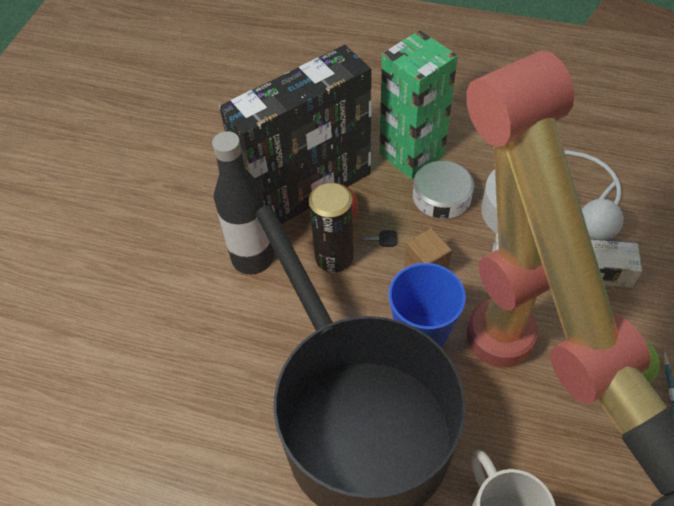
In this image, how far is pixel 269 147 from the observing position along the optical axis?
0.89 metres

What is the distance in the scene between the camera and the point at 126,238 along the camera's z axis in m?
1.02

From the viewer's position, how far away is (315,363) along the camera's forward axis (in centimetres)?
84.1

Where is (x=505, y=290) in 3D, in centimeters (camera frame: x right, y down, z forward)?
(17.8, 4.0, 75.6)

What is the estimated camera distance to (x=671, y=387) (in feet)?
2.81

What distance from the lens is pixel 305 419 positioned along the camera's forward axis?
2.796 feet

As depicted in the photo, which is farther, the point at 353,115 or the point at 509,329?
the point at 353,115

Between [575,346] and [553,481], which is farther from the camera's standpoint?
[553,481]

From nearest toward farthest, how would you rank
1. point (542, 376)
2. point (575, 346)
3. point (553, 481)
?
point (575, 346) → point (553, 481) → point (542, 376)

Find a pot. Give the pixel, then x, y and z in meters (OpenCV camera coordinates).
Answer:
(363, 402), at (0.032, 0.180, 0.862)

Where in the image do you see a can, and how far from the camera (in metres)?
(332,227), 0.881 metres

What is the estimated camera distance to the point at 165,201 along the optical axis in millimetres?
1052

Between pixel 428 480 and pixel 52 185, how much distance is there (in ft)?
2.35

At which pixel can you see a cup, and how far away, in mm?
(427,299), 901 mm

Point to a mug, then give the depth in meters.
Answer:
(507, 486), 0.760 meters

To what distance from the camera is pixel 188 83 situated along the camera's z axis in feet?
3.91

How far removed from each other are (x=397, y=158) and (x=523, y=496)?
1.660 ft

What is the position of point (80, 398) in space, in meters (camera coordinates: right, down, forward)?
(-0.316, 0.179, 0.881)

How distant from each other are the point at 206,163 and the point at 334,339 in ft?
1.33

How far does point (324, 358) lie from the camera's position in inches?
33.40

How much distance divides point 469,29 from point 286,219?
0.51 metres
